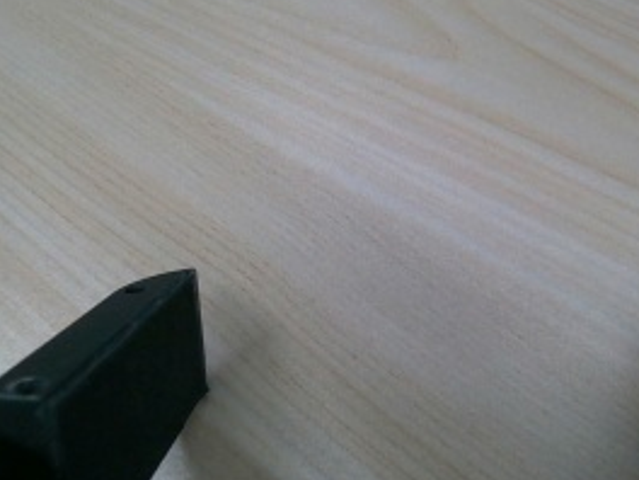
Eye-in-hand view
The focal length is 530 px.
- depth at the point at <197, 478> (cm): 9.3
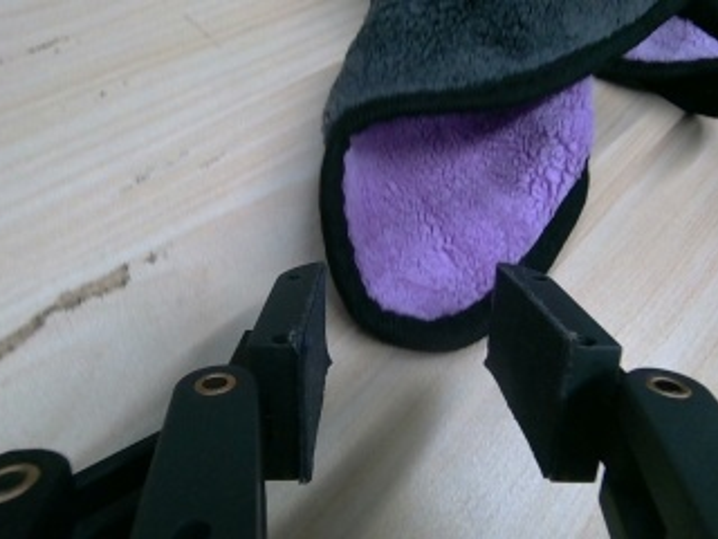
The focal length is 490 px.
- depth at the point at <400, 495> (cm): 11.1
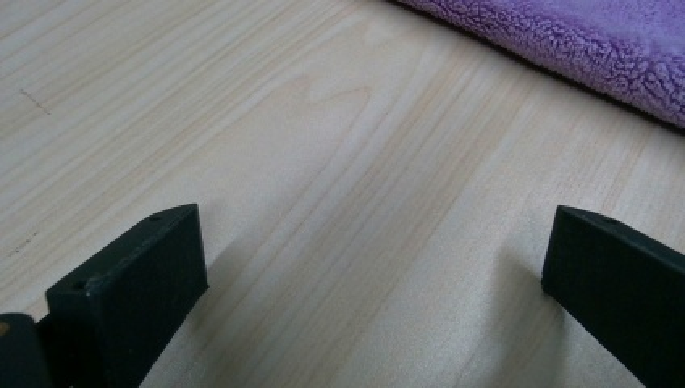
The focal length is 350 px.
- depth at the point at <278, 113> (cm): 12.5
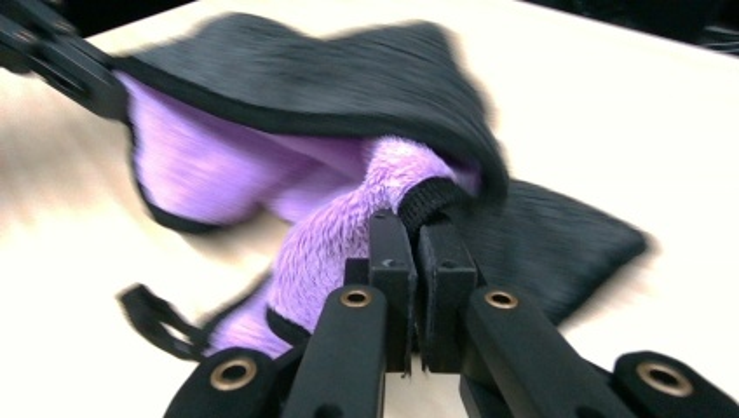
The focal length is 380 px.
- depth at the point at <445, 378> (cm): 14.8
